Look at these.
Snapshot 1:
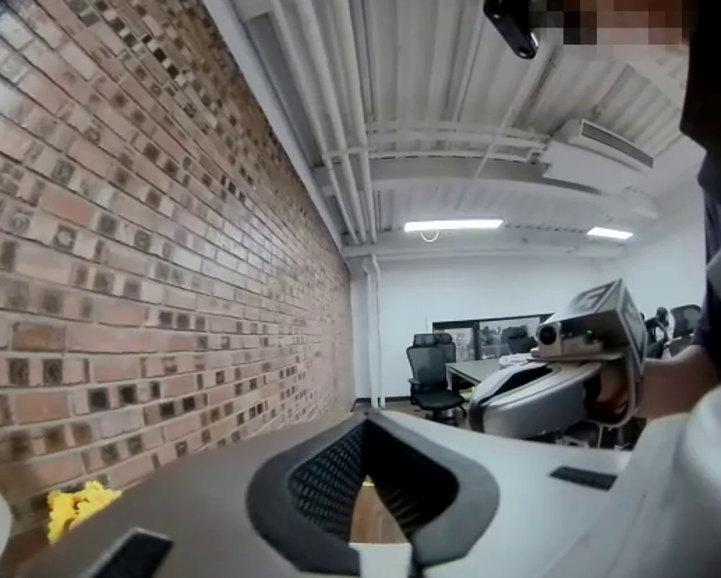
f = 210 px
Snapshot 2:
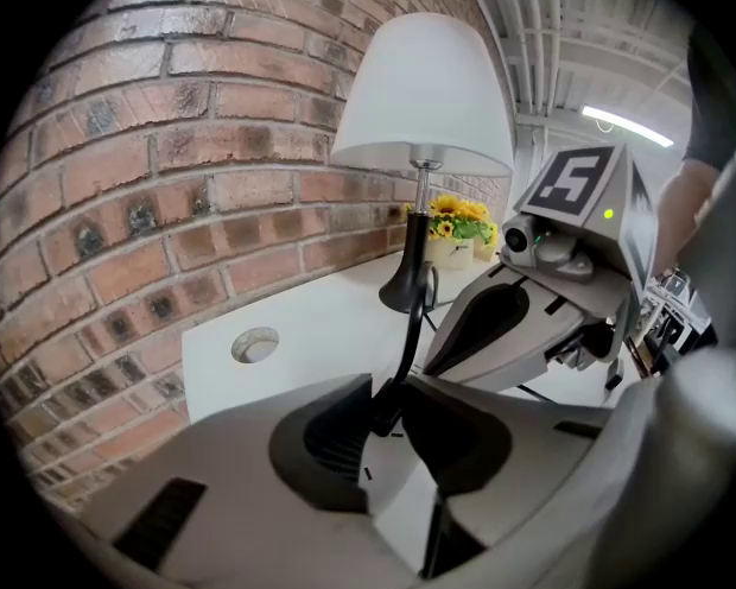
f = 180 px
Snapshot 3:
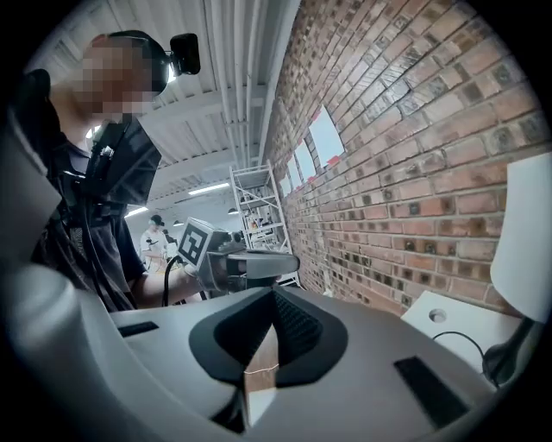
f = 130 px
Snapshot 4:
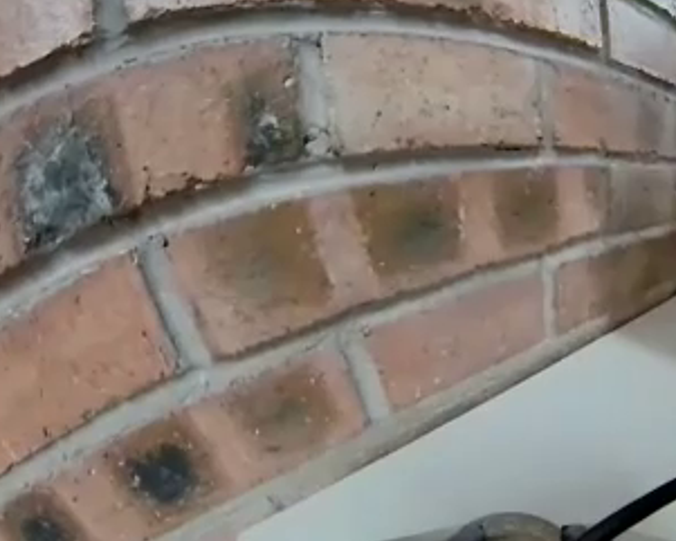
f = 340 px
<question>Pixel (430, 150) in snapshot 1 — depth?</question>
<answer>1.80 m</answer>
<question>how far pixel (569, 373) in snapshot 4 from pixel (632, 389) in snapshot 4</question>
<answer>0.04 m</answer>
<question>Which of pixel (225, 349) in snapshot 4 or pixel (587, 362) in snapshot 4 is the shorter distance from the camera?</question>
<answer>pixel (225, 349) in snapshot 4</answer>
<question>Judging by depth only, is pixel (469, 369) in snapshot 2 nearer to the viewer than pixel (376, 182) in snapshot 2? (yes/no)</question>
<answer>yes</answer>
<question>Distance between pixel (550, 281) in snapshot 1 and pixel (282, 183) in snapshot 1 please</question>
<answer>4.49 m</answer>
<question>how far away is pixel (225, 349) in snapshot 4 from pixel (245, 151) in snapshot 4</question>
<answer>0.07 m</answer>
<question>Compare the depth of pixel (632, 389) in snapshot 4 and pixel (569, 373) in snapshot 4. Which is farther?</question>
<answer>pixel (569, 373) in snapshot 4</answer>
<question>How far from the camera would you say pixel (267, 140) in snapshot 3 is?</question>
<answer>1.77 m</answer>
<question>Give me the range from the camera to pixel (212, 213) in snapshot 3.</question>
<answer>3.87 m</answer>
